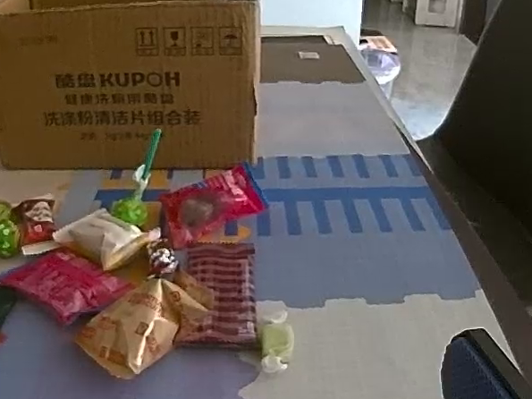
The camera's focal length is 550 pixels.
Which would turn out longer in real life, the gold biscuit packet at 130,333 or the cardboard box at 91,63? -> the cardboard box
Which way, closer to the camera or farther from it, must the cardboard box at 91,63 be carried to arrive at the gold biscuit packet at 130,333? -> closer
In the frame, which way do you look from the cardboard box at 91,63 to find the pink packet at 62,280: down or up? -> down
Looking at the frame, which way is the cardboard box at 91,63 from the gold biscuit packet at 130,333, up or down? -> up
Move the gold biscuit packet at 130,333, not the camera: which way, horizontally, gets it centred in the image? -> right
